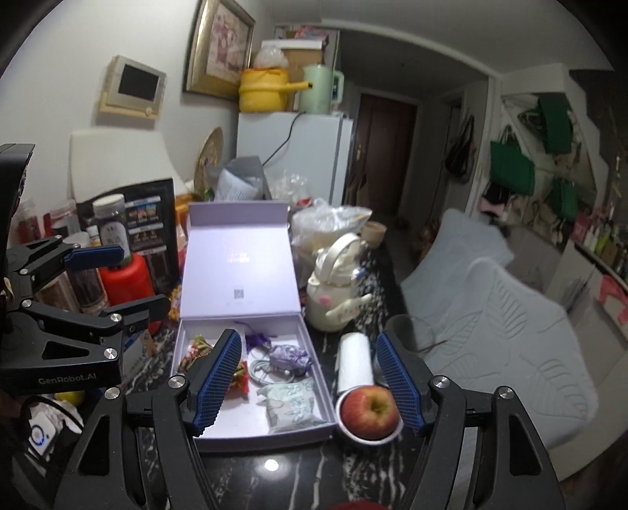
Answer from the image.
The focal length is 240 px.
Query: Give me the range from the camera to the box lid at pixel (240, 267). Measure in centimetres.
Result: 45.8
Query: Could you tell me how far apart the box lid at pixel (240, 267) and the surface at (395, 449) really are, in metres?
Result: 0.422
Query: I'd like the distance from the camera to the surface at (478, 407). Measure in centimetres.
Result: 6.2
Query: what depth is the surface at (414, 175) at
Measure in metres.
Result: 3.243
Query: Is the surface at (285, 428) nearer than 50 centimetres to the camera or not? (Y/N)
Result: Y
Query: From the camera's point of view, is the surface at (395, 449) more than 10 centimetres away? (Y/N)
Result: Y
